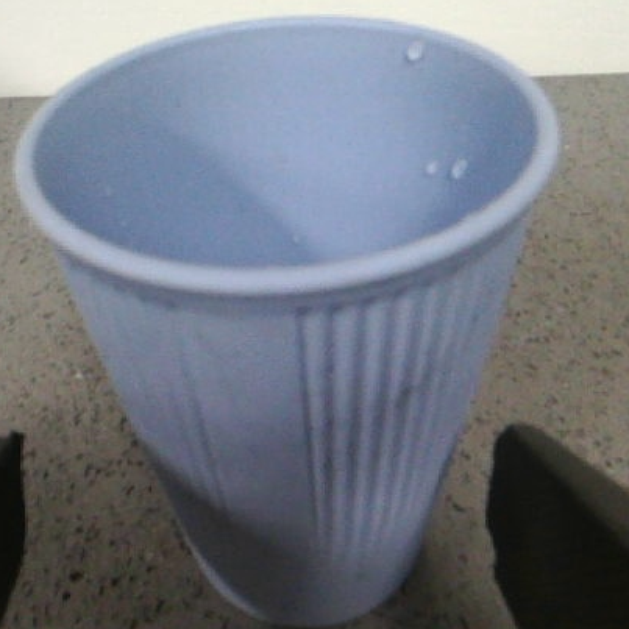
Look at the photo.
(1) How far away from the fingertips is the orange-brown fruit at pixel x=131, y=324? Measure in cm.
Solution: I can't answer that: there isn't an orange-brown fruit in the photo.
(2) Locate the cup and estimate the distance from the camera (cm).
Solution: x=289, y=311, 9.7cm
